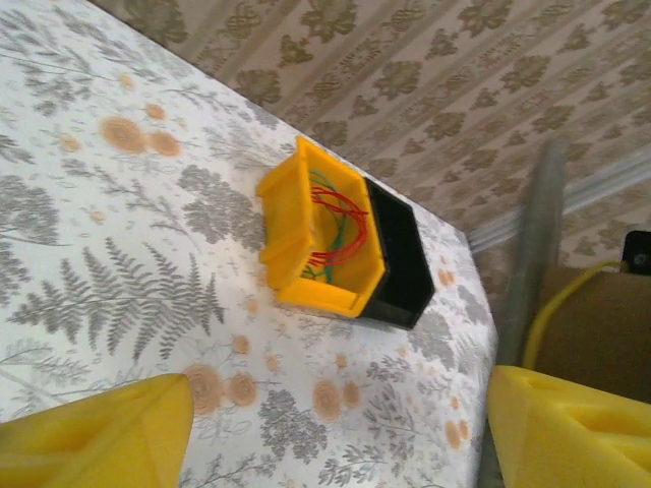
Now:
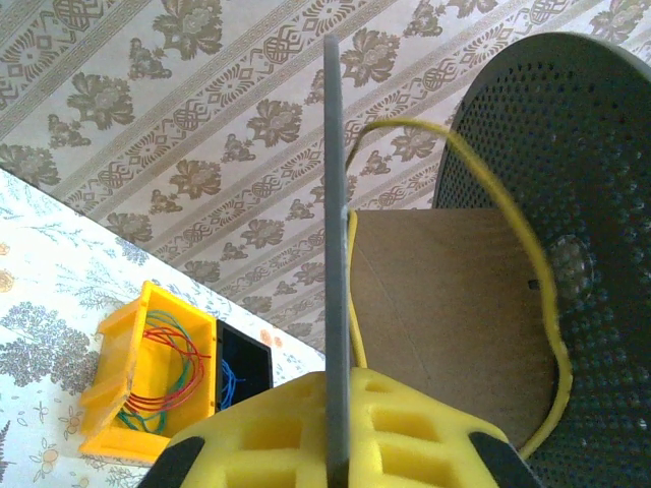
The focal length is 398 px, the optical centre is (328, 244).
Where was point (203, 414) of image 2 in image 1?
[373, 267]
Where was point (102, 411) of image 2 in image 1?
[288, 263]
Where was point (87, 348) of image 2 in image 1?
[252, 210]
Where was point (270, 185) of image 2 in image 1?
[411, 13]
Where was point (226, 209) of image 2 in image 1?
[359, 53]
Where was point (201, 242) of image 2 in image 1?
[331, 98]
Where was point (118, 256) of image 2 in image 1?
[252, 120]
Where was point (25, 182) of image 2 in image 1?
[155, 42]
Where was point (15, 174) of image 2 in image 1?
[144, 33]
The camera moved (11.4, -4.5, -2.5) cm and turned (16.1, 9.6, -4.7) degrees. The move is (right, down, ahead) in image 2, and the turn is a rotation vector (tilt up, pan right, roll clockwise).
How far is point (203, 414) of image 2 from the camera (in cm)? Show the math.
Same point in image 1: (373, 267)
Lens distortion: small
Corrected for the turn = (373, 267) rotated by (-16.1, -9.6, 4.7) degrees = (299, 385)
Shift in x = 299 - 203 = 96 px
Pixels from centre = 299 - 328 = -29 px
Depth = (focal length * move right - pixels from centre * move ahead) / shift = (398 * 11.4 - (-29) * (-2.5)) / 96 = (4537.2 - 72.5) / 96 = 4464.7 / 96 = 46.5 cm
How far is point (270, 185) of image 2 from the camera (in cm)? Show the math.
Same point in image 1: (411, 13)
Lens distortion: small
Corrected for the turn = (411, 13) rotated by (-16.1, -9.6, 4.7) degrees = (350, 152)
Shift in x = 350 - 270 = 80 px
Pixels from centre = 350 - 328 = 22 px
Depth = (focal length * move right - pixels from centre * move ahead) / shift = (398 * 11.4 - 22 * (-2.5)) / 80 = (4537.2 - (-55)) / 80 = 4592.2 / 80 = 57.4 cm
